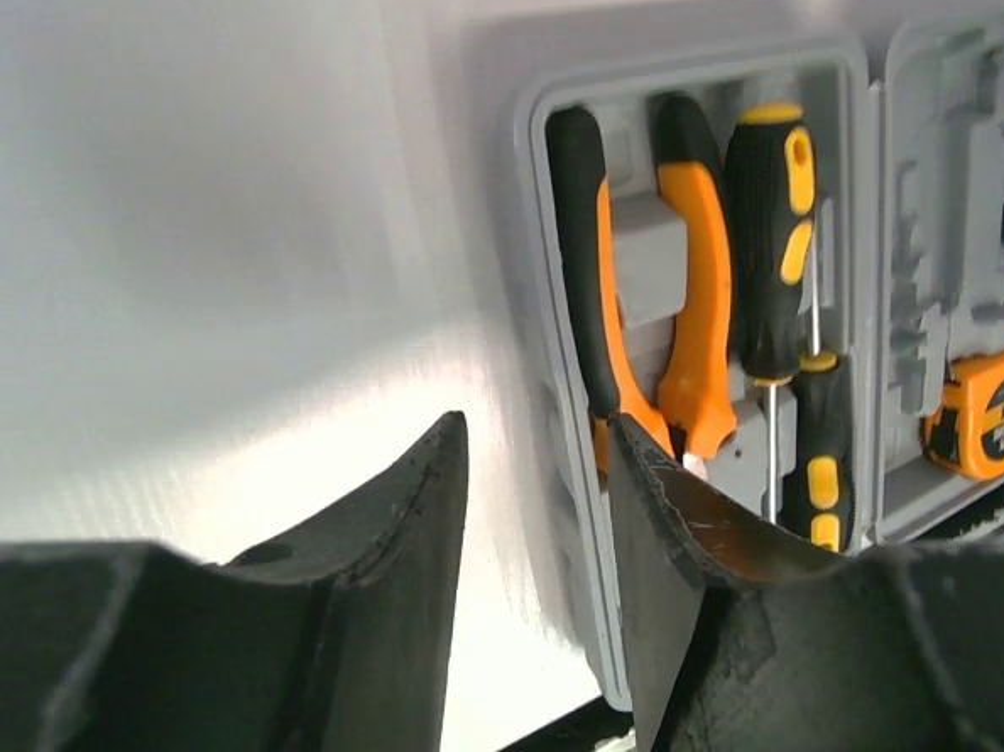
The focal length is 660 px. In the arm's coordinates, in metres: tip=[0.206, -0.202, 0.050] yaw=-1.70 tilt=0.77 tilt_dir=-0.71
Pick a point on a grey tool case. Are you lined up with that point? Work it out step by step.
Grey tool case: at (967, 119)
Where the gripper would land if lowered straight down: (465, 380)
Error right in the picture ≈ 0.187 m
Error up in the picture ≈ 0.075 m
Picture right, in the arm's axes = (cos(yaw), sin(yaw)) = (cos(-1.70), sin(-1.70)) = (-0.129, -0.992)
Picture up, in the arm's axes = (-sin(yaw), cos(yaw)) = (0.992, -0.129)
Move = error right · picture right + error up · picture up = 0.187 · (-0.129, -0.992) + 0.075 · (0.992, -0.129) = (0.050, -0.195) m
Target = tip + move = (0.206, -0.202) + (0.050, -0.195) = (0.256, -0.397) m
Length of the move = √(0.050² + (-0.195)²) = 0.201 m
Lined up (within 0.02 m)? 0.201 ≥ 0.02, so no
